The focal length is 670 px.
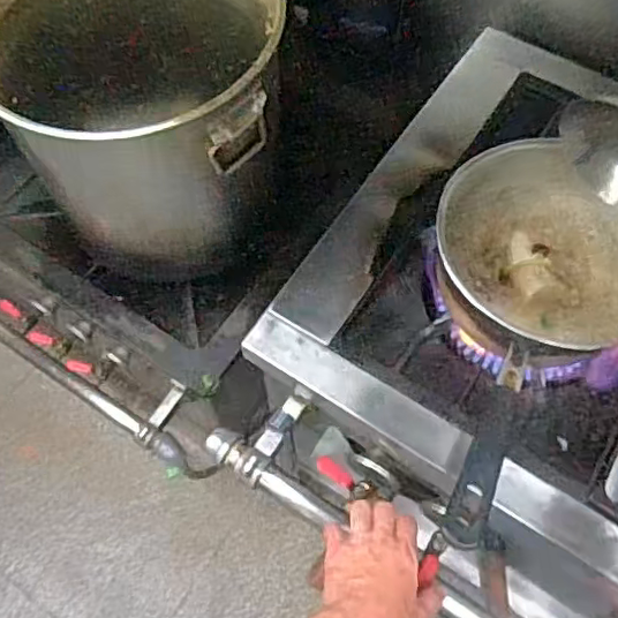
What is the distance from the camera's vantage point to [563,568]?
0.69 metres

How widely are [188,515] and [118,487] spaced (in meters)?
0.16

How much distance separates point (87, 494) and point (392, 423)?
940 millimetres

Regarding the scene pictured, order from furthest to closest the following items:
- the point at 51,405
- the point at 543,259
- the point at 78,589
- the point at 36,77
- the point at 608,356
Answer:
the point at 51,405
the point at 78,589
the point at 36,77
the point at 543,259
the point at 608,356

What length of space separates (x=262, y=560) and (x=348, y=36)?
3.328 feet

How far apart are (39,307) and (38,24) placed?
48.9cm

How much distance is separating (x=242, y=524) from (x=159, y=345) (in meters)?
0.46

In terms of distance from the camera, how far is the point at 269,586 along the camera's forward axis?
1.34 meters

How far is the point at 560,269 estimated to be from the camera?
0.72 m

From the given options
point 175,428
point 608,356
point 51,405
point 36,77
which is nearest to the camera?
point 608,356

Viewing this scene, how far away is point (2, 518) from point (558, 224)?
1.26 m

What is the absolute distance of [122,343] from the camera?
1170 mm

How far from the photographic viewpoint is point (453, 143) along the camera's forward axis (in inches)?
32.58

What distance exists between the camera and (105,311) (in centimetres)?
115.1

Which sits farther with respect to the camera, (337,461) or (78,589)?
(78,589)

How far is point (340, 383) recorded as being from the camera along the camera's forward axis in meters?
0.71

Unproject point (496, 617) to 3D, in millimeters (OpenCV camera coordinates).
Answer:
(189, 311, 691)

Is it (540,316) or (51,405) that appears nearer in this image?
(540,316)

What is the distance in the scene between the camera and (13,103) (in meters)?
0.95

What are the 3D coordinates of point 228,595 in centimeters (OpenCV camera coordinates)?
(-15.7, 56.0, 133.9)

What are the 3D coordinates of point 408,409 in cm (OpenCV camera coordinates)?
(10.4, 10.5, 70.6)

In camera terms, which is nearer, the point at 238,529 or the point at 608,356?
the point at 608,356

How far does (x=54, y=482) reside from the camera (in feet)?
4.74
